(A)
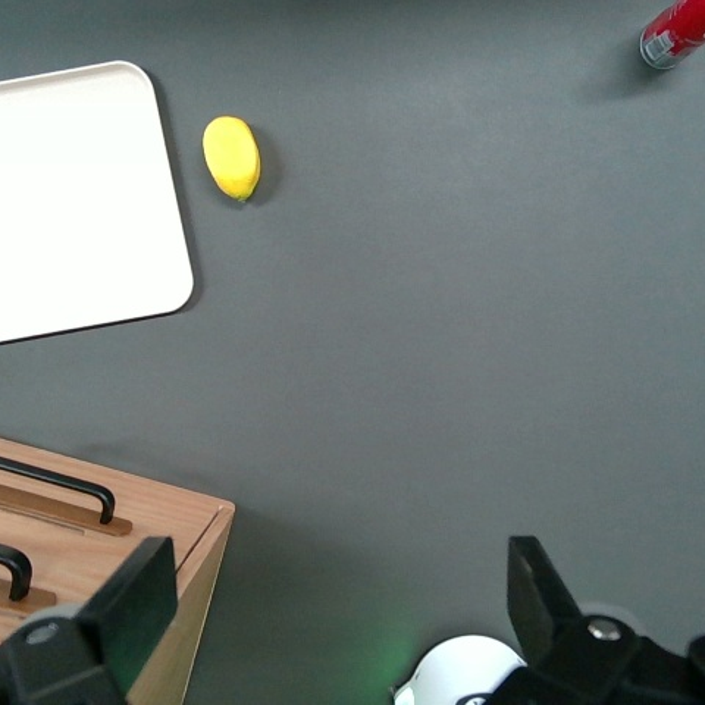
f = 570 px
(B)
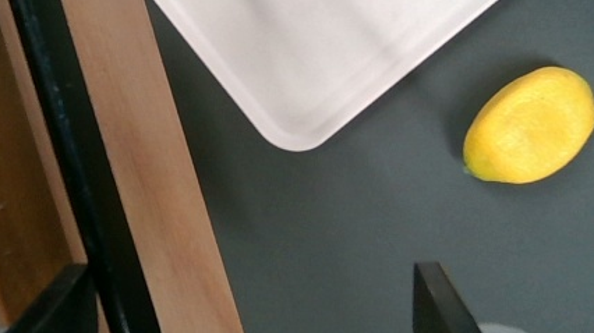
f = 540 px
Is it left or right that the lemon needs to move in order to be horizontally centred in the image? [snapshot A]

right

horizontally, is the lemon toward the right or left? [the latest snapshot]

right

